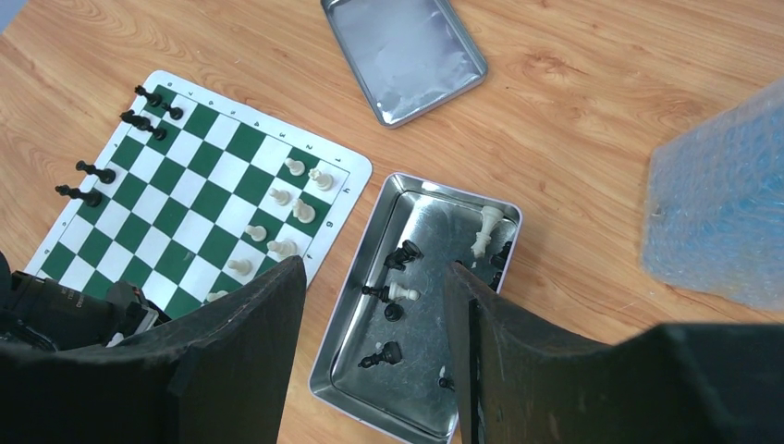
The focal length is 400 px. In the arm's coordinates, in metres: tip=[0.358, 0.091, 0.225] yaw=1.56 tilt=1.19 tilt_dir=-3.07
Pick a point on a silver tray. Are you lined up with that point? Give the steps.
Silver tray: pixel (393, 397)
Going straight down, the gripper lands at: (433, 310)
Error right in the picture ≈ -0.036 m
Error up in the picture ≈ -0.071 m
Picture right, in the arm's axes = (cos(yaw), sin(yaw)) = (cos(1.56), sin(1.56)) = (0.011, 1.000)
Picture up, in the arm's axes = (-sin(yaw), cos(yaw)) = (-1.000, 0.011)
Move = error right × picture right + error up × picture up = -0.036 × (0.011, 1.000) + (-0.071) × (-1.000, 0.011) = (0.071, -0.037) m
Target = tip + move = (0.358, 0.091) + (0.071, -0.037) = (0.429, 0.054) m
Distance to move = √(0.071² + (-0.037)²) = 0.080 m
Lined up (within 0.02 m)? 0.080 ≥ 0.02, so no
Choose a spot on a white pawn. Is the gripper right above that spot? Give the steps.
White pawn: pixel (295, 166)
Going straight down, the gripper lands at: (433, 310)
Error right in the picture ≈ -0.132 m
Error up in the picture ≈ 0.144 m
Picture right, in the arm's axes = (cos(yaw), sin(yaw)) = (cos(1.56), sin(1.56)) = (0.011, 1.000)
Picture up, in the arm's axes = (-sin(yaw), cos(yaw)) = (-1.000, 0.011)
Move = error right × picture right + error up × picture up = -0.132 × (0.011, 1.000) + 0.144 × (-1.000, 0.011) = (-0.145, -0.130) m
Target = tip + move = (0.358, 0.091) + (-0.145, -0.130) = (0.213, -0.039) m
Distance to move = √((-0.145)² + (-0.130)²) = 0.195 m
Lined up (within 0.02 m)? 0.195 ≥ 0.02, so no
